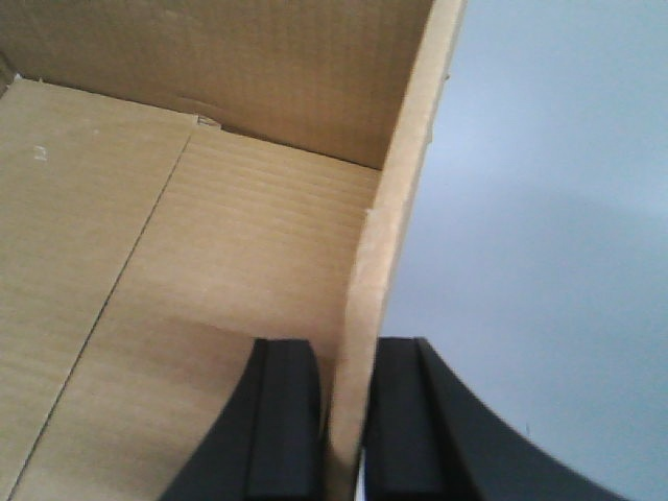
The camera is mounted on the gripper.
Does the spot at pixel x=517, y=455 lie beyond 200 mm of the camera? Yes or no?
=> no
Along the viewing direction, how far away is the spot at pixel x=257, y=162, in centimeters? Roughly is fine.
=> 34
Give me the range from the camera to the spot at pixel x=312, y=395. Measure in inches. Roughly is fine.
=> 4
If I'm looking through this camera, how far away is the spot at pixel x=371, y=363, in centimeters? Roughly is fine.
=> 9
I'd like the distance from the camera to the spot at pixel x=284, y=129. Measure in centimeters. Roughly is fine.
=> 33
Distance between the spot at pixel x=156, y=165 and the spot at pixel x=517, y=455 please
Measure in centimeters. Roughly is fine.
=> 31
